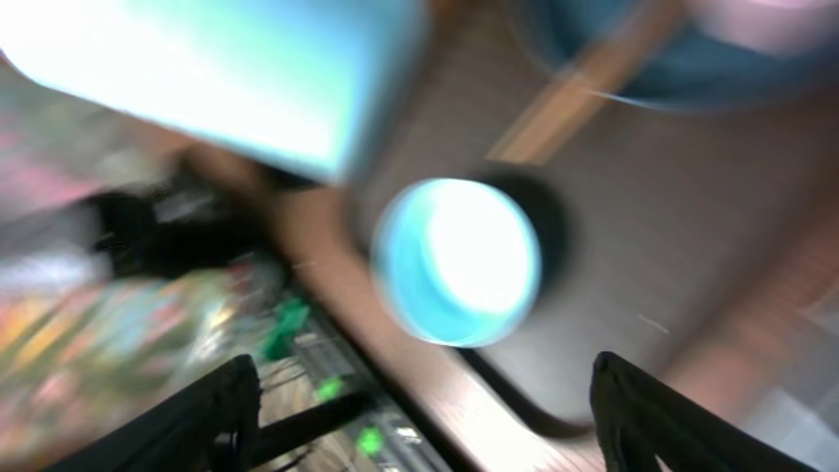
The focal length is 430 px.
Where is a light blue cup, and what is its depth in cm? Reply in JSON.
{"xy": [455, 247], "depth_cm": 35.5}
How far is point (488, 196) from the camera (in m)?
0.293
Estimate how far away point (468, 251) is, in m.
0.349
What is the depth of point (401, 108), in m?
0.395
